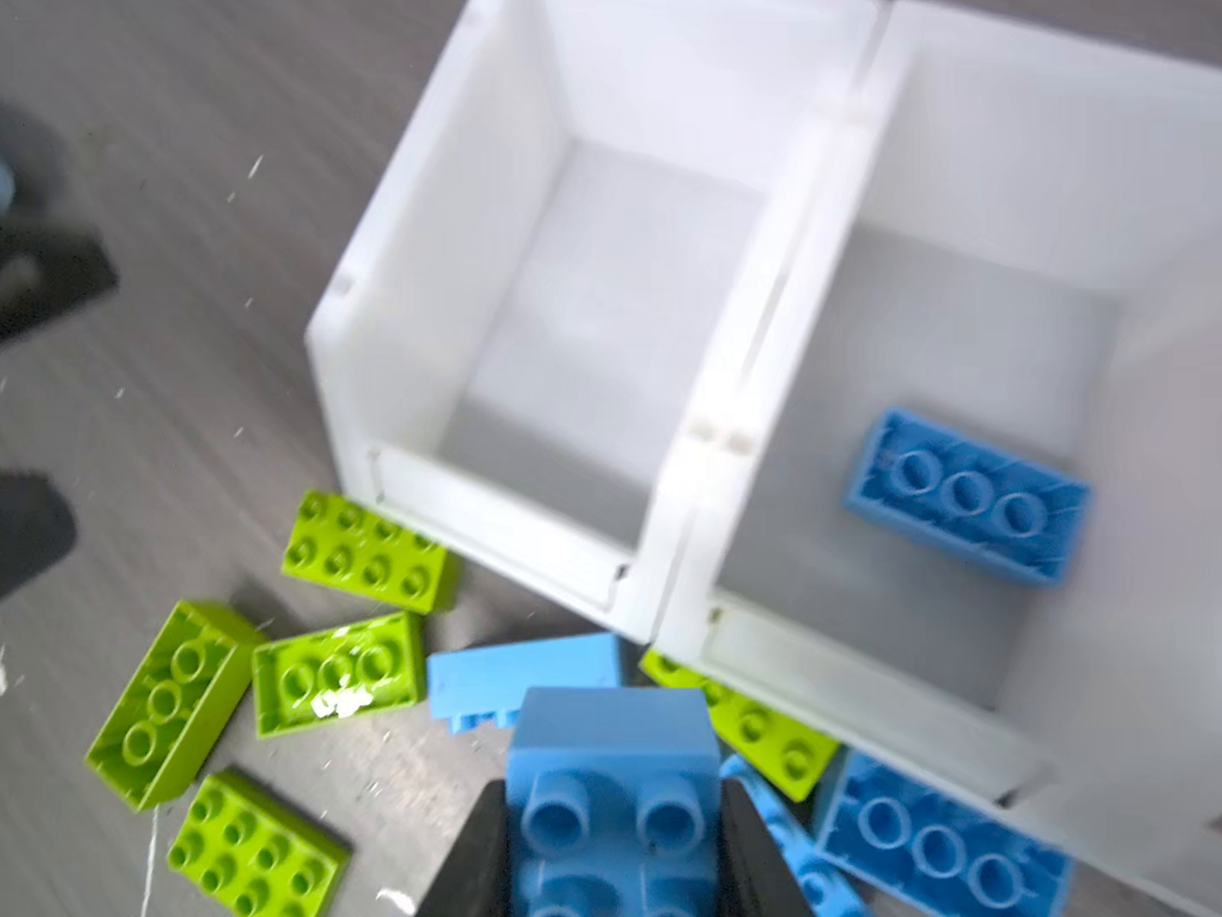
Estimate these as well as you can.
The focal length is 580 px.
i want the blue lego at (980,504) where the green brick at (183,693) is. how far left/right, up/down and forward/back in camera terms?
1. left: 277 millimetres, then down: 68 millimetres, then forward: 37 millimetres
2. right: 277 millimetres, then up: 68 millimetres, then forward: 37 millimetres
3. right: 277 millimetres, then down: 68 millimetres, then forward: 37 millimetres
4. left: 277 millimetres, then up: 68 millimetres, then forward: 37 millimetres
1. left: 277 millimetres, then down: 68 millimetres, then forward: 37 millimetres
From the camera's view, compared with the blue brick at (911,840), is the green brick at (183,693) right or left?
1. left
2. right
1. left
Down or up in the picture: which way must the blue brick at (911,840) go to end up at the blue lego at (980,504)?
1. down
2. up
2. up
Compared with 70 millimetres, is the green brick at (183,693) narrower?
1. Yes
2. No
1. Yes
